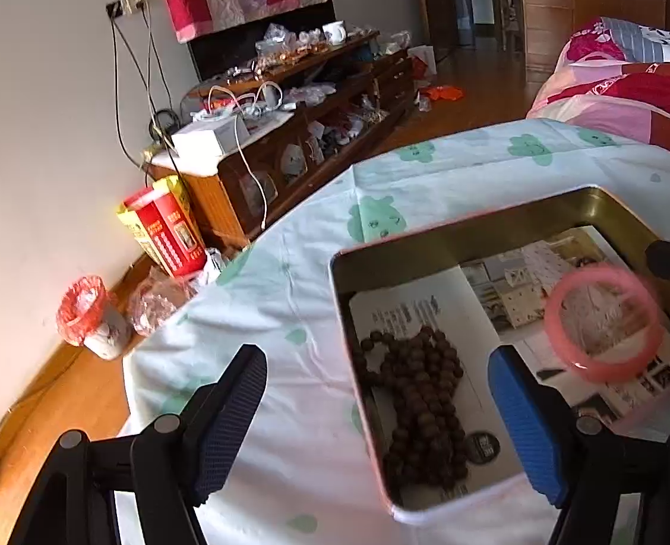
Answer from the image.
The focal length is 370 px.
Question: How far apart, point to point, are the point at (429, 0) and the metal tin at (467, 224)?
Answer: 326.5 centimeters.

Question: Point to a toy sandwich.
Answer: Can't see any toy sandwich.

